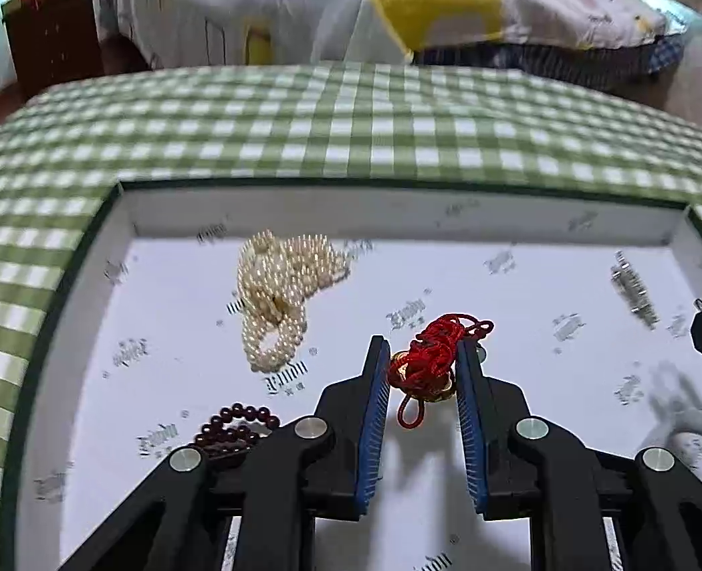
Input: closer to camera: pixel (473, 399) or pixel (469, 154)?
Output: pixel (473, 399)
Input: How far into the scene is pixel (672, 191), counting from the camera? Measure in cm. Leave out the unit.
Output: 24.5
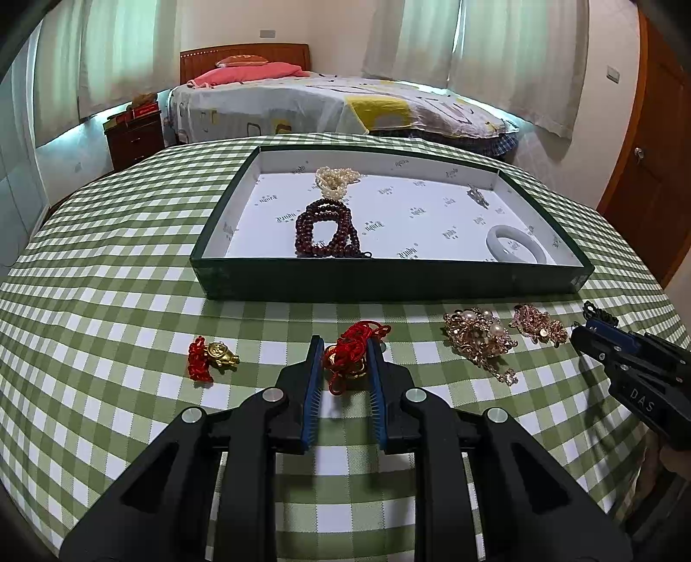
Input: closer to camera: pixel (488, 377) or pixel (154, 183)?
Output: pixel (488, 377)
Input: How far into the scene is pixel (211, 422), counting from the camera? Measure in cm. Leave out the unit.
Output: 6.5
